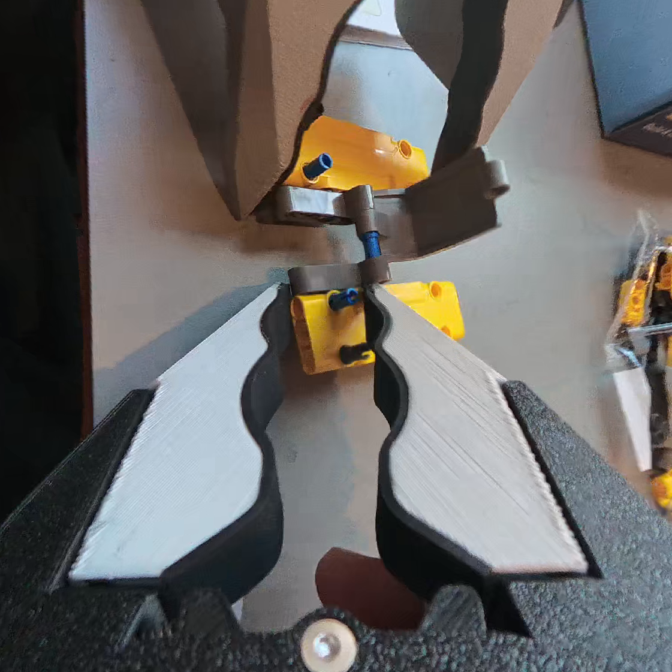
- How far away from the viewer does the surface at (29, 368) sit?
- 23.0 cm
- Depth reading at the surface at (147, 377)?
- 13.1 cm
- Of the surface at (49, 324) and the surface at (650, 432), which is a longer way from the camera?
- the surface at (49, 324)
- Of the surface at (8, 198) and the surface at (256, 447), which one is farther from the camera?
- the surface at (8, 198)
